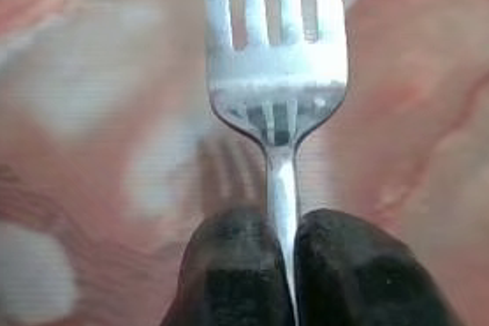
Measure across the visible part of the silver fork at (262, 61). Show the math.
True size ≈ 2.5 cm
Endpoints: (208, 64), (346, 57)
Apparent size = sqrt((346 - 208)^2 + (64 - 57)^2) = 138 px
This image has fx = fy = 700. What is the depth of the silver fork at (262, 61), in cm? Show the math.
Depth = focal length * true size / apparent size = 700 * 2.5 / 138 = 12.7 cm
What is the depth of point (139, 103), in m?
0.15
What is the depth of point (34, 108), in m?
0.15
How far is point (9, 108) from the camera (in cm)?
15.0
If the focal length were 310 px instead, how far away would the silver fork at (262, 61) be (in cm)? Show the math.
Depth = focal length * true size / apparent size = 310 * 2.5 / 138 = 5.6 cm
